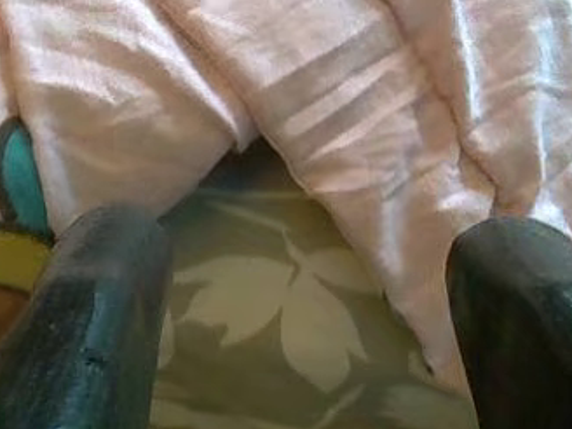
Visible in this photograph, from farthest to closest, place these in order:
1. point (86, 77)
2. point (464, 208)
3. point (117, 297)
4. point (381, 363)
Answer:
point (381, 363), point (464, 208), point (86, 77), point (117, 297)

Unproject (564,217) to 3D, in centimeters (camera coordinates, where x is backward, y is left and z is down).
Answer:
(-23.5, -9.1, 0.1)

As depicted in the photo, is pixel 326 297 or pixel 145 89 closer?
pixel 145 89

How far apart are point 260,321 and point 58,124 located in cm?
10.6

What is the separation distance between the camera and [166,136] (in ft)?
0.683

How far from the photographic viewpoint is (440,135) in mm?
228

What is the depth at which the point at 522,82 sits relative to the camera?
0.233 metres

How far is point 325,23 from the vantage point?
0.219 m

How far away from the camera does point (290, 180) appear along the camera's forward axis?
24.7 cm

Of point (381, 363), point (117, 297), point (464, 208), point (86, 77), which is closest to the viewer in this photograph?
point (117, 297)

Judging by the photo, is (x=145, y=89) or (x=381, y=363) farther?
(x=381, y=363)

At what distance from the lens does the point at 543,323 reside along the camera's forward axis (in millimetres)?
73

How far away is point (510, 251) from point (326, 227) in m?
0.160

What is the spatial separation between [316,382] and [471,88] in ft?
0.409

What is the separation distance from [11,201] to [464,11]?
15.5 centimetres

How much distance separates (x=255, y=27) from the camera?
0.702 feet

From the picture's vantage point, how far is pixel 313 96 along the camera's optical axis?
0.715 feet

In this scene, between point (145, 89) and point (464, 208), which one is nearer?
point (145, 89)

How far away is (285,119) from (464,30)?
66 millimetres

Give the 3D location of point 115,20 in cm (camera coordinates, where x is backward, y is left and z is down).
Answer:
(-20.7, 5.1, -5.8)

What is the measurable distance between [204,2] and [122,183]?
2.40 inches

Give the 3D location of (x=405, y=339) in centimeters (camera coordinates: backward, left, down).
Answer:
(-25.1, -4.2, 4.4)

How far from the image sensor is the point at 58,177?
0.663 ft
